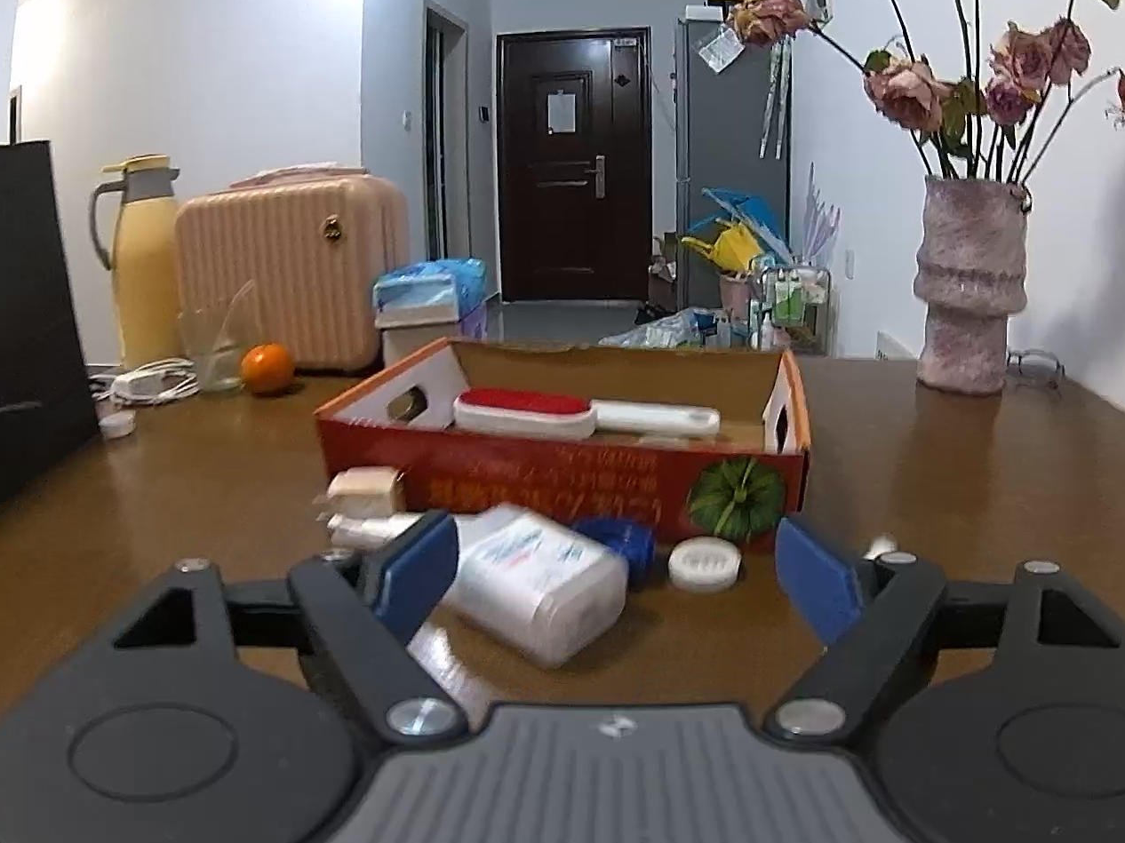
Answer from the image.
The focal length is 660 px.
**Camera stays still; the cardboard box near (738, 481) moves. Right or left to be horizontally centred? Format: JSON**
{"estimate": "left"}

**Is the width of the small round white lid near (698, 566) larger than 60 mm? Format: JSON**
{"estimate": false}

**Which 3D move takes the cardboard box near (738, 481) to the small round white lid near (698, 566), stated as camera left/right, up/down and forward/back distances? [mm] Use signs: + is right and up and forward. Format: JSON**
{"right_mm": -24, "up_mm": -46, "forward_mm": -14}

